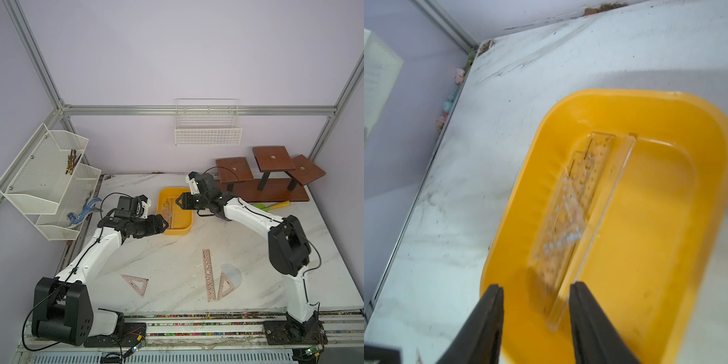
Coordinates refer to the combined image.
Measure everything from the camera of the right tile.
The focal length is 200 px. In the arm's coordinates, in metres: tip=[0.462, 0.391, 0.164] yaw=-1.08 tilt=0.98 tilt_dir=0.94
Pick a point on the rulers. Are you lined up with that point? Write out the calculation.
Rulers: pixel (566, 217)
Where the gripper would land if lowered vertically: (611, 280)
Offset right in the picture ≈ -0.044 m
Offset up in the picture ≈ 0.063 m
Picture right, in the arm's axes = (cos(yaw), sin(yaw)) = (cos(-1.08), sin(-1.08)) = (0.471, -0.882)
Picture up, in the arm's axes = (-sin(yaw), cos(yaw)) = (0.882, 0.471)
Move = offset right × picture right + offset up × picture up = -0.044 × (0.471, -0.882) + 0.063 × (0.882, 0.471) = (0.035, 0.068) m
Target = tip + move = (0.462, 0.391) + (0.035, 0.068) = (0.497, 0.459) m
Length of the move = √(0.035² + 0.068²) = 0.076 m
Lined up (within 0.02 m)? 0.076 ≥ 0.02, so no
